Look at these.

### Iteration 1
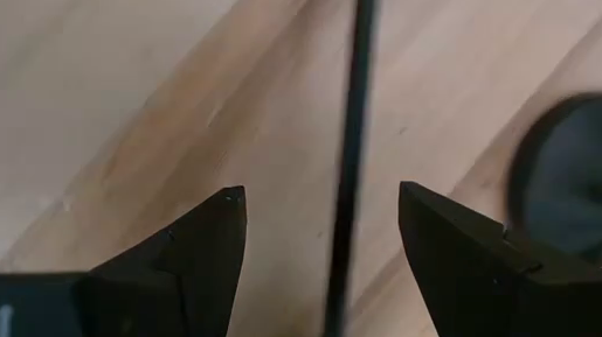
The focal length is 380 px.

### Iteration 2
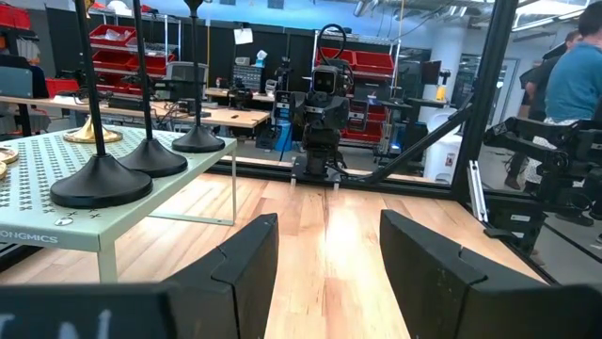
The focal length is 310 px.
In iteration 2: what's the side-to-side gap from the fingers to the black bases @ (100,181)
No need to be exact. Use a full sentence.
Seen from the wrist camera, the black bases @ (100,181) are offset from the fingertips by 6 inches left.

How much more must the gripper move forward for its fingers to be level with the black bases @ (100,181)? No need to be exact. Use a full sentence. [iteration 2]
The forward distance from the fingertips along the gripper's axis to the black bases @ (100,181) is 4 inches.

